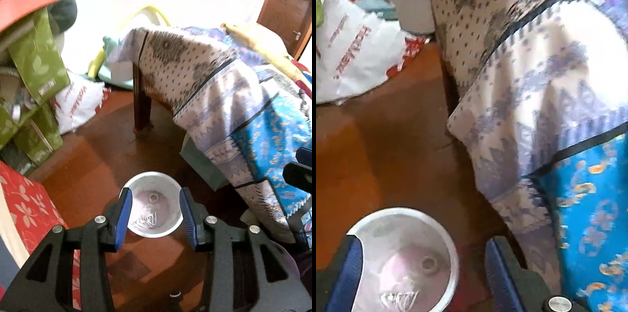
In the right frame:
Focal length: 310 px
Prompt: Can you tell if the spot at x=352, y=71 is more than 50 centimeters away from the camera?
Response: yep

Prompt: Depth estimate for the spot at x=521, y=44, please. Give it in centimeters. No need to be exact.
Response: 25

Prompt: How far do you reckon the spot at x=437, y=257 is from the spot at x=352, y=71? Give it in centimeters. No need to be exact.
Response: 53

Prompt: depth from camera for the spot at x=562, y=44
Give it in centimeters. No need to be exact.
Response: 23

